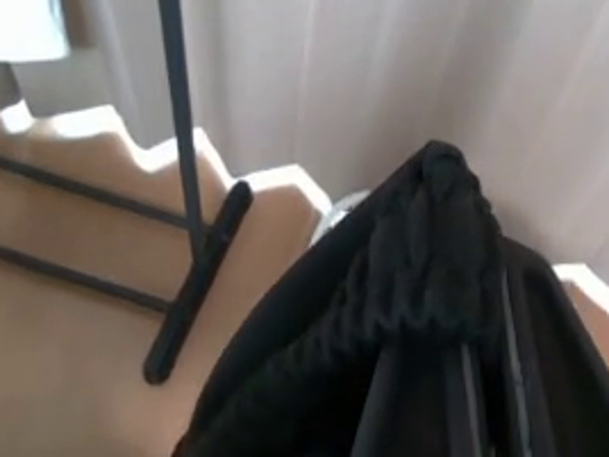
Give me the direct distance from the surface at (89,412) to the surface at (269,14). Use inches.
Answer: About 25.7 inches apart.
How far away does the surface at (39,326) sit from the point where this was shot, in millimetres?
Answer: Roughly 1254 millimetres.
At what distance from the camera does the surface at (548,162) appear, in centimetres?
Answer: 111.2 centimetres.
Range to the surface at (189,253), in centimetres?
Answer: Estimated at 134.2 centimetres.
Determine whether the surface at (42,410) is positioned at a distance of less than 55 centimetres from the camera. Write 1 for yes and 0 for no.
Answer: 0
